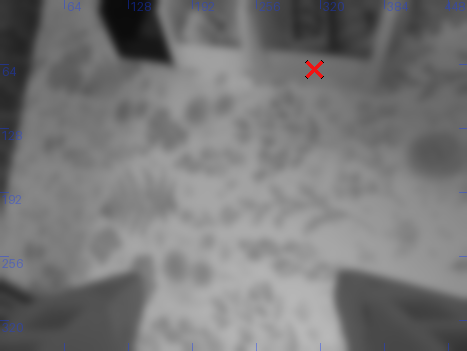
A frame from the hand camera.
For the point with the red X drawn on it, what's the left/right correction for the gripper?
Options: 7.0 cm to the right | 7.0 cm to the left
7.0 cm to the right
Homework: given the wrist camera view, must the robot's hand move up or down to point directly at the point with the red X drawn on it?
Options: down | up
up
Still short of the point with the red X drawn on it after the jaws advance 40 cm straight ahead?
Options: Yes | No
No
